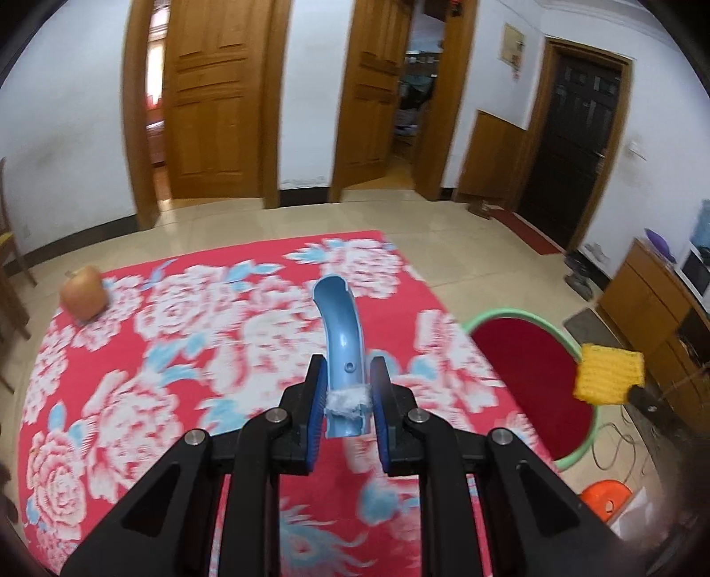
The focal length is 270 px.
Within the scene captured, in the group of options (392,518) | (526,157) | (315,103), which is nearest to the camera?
(392,518)

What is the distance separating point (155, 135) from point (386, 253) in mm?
2797

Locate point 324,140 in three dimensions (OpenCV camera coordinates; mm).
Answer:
(-180, -973, 1522)

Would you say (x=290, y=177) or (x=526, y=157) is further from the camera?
(x=526, y=157)

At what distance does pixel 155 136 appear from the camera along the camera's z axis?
5.849ft

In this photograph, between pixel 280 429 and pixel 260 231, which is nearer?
pixel 280 429

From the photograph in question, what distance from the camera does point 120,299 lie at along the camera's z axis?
0.261m

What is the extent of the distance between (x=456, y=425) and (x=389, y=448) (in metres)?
0.175

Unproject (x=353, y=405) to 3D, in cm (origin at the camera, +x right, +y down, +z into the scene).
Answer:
(0.0, 4.4, 10.2)

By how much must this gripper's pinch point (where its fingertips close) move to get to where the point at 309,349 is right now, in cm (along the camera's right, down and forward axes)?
(-4.0, 1.8, 12.4)

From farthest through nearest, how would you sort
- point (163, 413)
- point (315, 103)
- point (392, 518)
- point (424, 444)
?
point (315, 103) > point (163, 413) > point (392, 518) > point (424, 444)

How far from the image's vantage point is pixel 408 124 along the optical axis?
3209 mm

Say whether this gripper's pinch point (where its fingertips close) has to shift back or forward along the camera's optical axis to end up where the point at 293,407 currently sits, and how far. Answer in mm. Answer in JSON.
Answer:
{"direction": "back", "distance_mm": 47}

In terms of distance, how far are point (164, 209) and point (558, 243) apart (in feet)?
11.126

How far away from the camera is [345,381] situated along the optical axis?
0.115 meters

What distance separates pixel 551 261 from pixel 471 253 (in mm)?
847

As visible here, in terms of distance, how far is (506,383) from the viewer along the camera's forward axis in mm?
429

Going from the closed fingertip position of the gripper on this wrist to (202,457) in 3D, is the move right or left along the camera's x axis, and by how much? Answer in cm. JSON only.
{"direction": "left", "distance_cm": 4.2}

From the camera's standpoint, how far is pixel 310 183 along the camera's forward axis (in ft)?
5.578

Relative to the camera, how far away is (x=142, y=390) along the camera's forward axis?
7.28 inches

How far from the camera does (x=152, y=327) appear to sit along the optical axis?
0.241 meters

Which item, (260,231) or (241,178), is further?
(241,178)

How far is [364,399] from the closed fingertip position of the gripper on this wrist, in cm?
2.7

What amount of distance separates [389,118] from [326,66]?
1.036 metres

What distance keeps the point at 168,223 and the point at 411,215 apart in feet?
5.543

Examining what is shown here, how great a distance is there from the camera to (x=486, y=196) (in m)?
2.327

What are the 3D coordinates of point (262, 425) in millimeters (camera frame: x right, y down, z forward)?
(-27, 39, 72)
